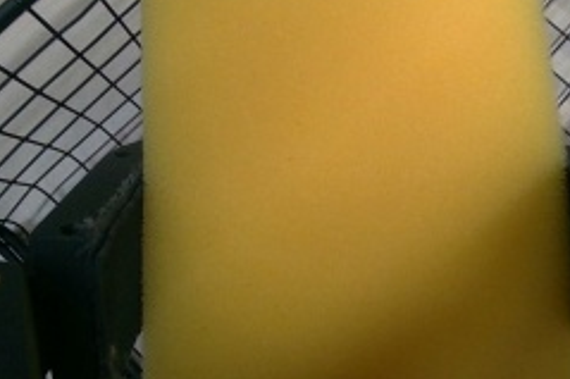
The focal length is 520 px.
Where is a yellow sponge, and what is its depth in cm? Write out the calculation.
Position in the image: (344, 163)
Endpoints: (144, 168), (561, 168)
Size in the image = 561 - 144 = 417 px
Physical size: about 6.6 cm
Depth = focal length * physical size / size in the image = 520 * 6.6 / 417 = 8.2 cm
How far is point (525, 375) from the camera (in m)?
0.078
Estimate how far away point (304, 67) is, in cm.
8.1
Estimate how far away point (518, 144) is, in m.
0.082
